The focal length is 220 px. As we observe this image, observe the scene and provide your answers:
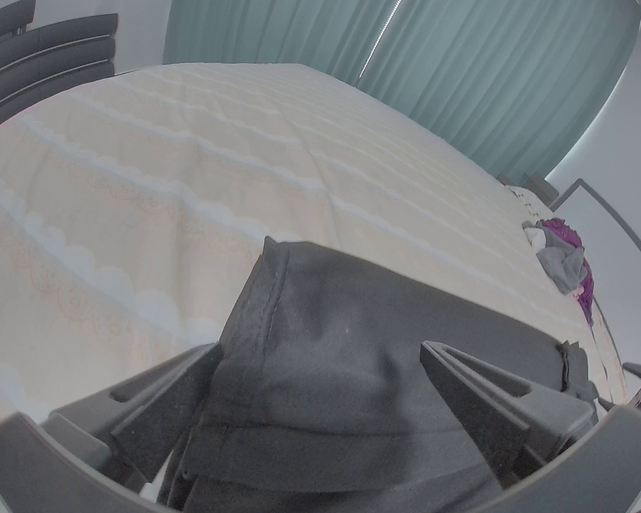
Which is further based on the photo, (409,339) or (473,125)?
(473,125)

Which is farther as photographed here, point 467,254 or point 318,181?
point 467,254

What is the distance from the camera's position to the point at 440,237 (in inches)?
9.71

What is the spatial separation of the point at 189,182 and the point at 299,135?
0.174 m

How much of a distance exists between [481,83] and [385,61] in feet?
2.117

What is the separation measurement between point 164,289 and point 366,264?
0.122m

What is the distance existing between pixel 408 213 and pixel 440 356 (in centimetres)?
19.8

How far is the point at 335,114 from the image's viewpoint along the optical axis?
40.2 centimetres

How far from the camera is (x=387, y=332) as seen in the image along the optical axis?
12.3cm

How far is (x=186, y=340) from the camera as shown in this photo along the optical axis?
0.294 feet

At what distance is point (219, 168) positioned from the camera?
0.540 feet

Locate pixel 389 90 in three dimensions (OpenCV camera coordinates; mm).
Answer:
(445, -1064, 1138)

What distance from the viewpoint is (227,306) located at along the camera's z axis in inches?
4.25

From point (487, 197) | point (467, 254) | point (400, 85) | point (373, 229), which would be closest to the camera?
point (373, 229)

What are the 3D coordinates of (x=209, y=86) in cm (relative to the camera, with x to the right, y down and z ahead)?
(-18.9, -28.3, 27.8)

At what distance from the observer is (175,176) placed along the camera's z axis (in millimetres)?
141

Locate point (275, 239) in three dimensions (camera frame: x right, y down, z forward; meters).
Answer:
(-0.030, -0.012, 0.146)

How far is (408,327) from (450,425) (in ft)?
0.216

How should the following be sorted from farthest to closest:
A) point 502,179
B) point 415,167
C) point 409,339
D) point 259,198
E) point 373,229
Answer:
point 502,179 → point 415,167 → point 373,229 → point 259,198 → point 409,339

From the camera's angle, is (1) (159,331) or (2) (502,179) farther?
(2) (502,179)

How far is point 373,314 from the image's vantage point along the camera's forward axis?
0.126m

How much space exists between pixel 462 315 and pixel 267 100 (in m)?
0.410

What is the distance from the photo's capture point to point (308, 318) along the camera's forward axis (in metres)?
0.109
